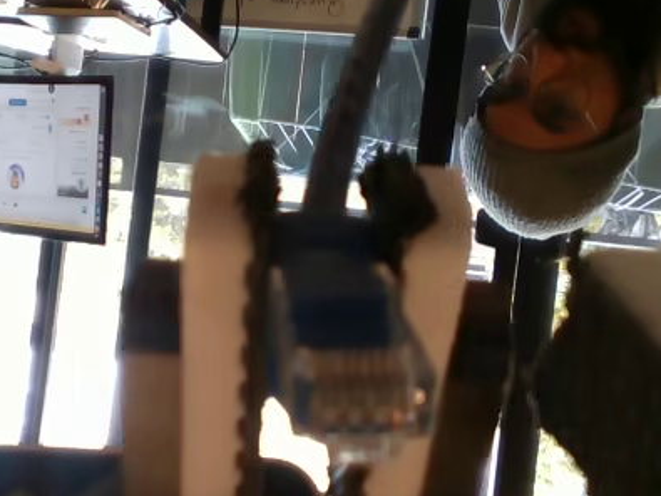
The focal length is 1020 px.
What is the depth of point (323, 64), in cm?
266.3
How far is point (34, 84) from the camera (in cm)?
208.6
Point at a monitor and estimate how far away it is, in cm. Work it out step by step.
Position in the image: (17, 158)
Edge pixels: (11, 232), (16, 75)
Apparent size = sqrt((16 - 11)^2 + (232 - 75)^2) = 157 px
Actual size: about 32.5 cm
Distance from the camera = focal length * actual size / apparent size = 1020 * 32.5 / 157 = 211.1 cm
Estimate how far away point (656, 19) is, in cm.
116.1
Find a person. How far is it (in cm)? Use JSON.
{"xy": [586, 20], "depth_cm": 115.2}
